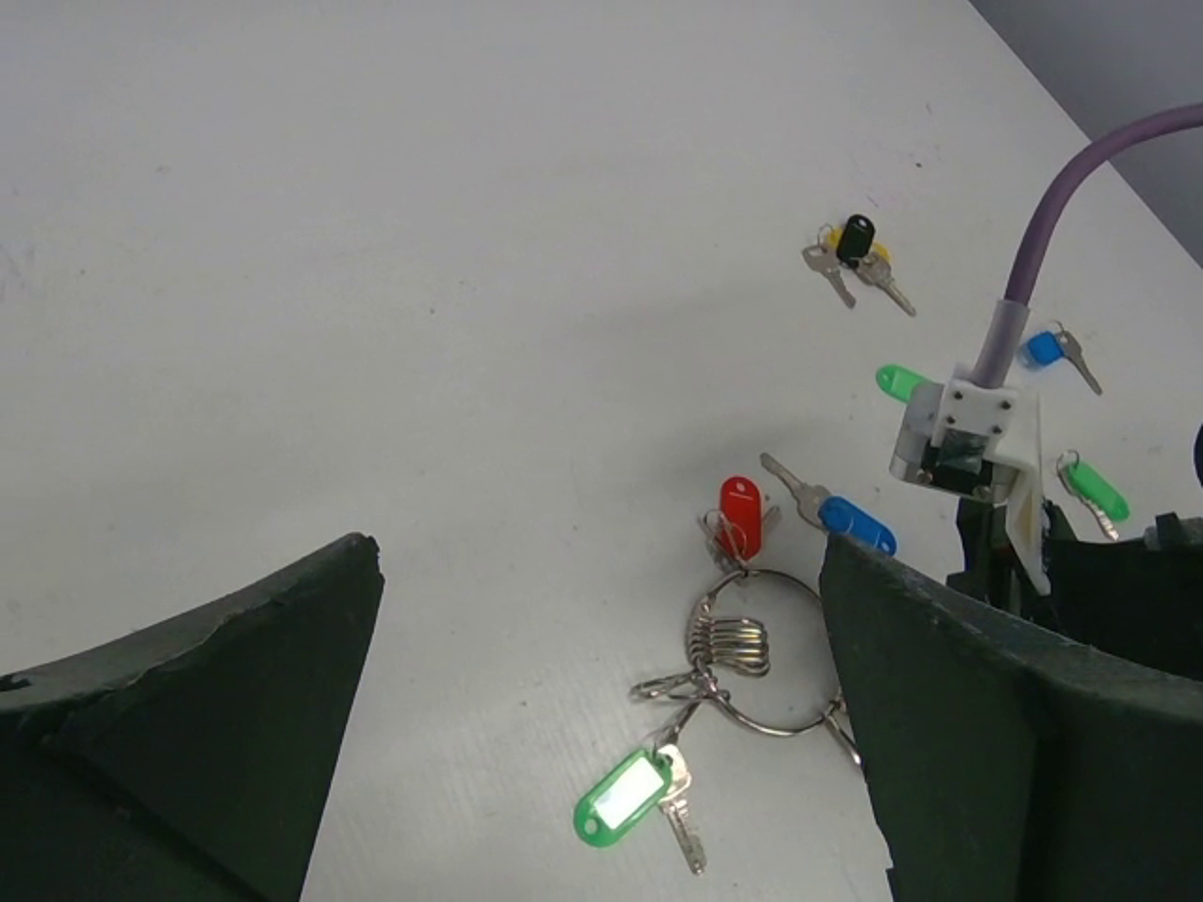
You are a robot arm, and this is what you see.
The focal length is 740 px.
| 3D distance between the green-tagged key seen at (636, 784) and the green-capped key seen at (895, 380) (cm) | 30 |
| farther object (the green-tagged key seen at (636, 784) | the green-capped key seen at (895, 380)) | green-capped key |
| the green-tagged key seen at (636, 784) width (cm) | 2 |
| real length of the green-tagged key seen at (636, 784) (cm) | 5 |
